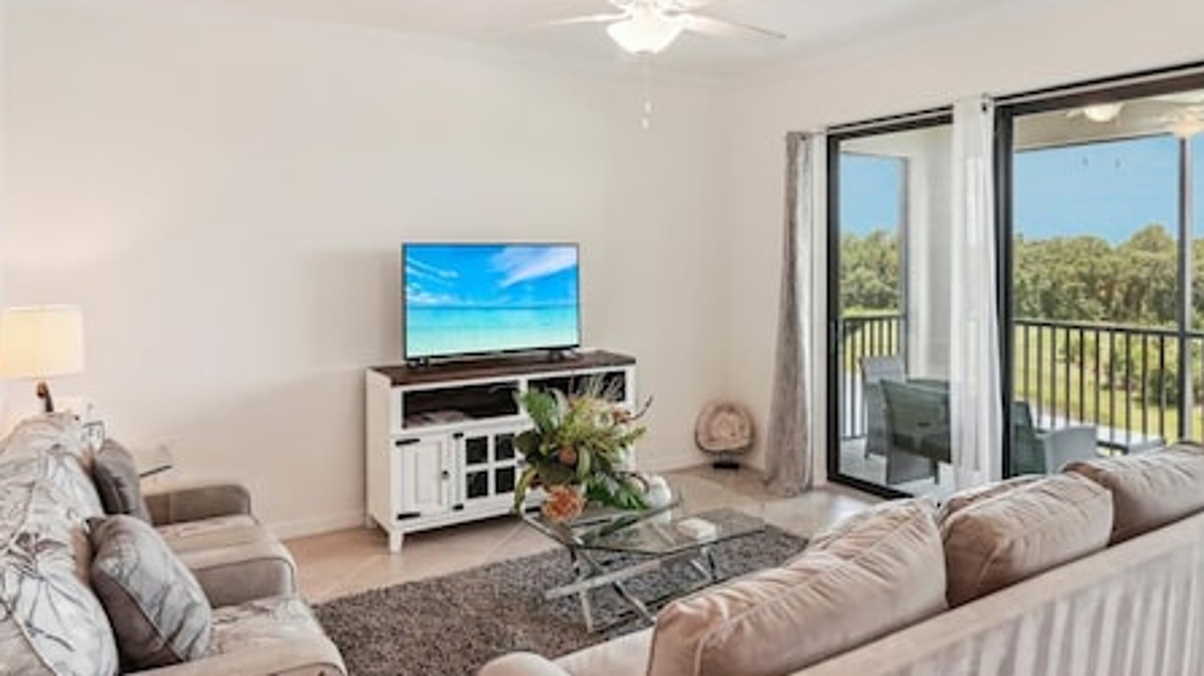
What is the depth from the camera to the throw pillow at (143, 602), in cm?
179.8
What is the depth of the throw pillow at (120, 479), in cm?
256.8
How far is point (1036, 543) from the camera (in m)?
1.71
